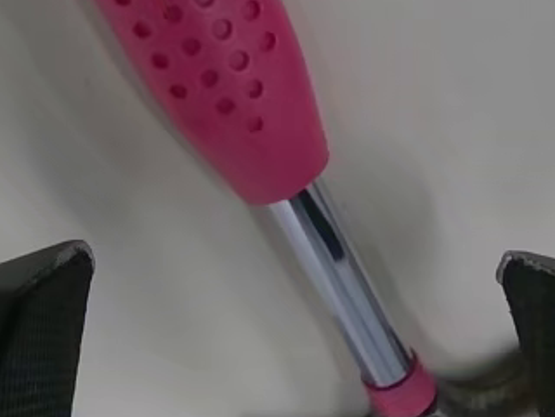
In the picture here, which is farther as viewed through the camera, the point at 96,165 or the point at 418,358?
the point at 418,358

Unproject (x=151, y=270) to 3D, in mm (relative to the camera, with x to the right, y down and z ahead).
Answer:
(-21, 10, 112)

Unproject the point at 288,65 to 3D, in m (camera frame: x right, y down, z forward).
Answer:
(0.001, -0.020, 0.094)

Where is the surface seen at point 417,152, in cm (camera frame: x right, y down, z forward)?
(2.2, -0.9, 10.7)

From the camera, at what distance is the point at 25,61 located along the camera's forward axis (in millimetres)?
95

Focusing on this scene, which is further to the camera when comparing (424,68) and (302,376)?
(302,376)

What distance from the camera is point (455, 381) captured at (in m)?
0.130

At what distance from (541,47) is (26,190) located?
8.1cm

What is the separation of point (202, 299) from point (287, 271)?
1.5 cm

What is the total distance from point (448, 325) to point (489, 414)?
1.9 centimetres

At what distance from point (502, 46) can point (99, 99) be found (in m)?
0.060

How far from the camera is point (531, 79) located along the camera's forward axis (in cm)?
10.4

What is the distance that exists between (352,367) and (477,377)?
0.024 m

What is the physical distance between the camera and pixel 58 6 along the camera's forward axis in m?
0.091

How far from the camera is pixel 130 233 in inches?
4.29

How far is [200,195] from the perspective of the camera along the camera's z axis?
107mm

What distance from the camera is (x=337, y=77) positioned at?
0.100m

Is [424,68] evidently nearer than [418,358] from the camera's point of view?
Yes

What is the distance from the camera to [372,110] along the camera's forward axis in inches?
4.06

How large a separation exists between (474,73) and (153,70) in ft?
0.156

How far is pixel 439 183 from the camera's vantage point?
11.0 cm
